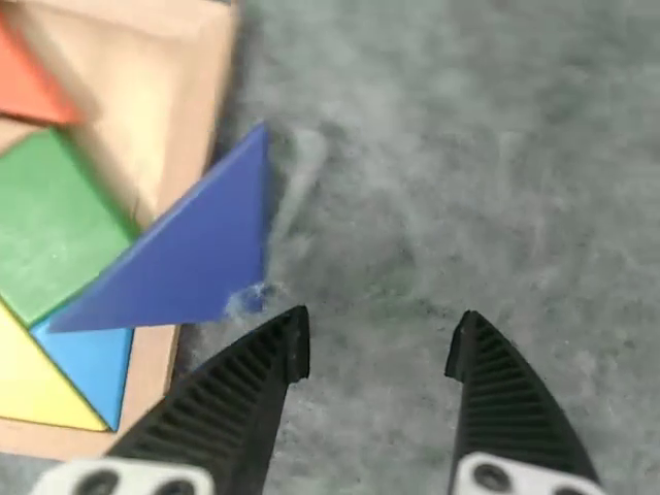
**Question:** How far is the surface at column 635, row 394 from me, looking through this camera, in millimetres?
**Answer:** 151 mm

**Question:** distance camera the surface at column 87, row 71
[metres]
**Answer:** 0.118 m

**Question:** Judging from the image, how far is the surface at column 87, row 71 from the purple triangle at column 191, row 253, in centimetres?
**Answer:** 5.3 cm

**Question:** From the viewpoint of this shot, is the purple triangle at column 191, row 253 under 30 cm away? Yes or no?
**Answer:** yes

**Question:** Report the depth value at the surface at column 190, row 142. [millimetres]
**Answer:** 118 mm

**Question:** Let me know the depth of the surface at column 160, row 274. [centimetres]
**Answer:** 11.5 cm

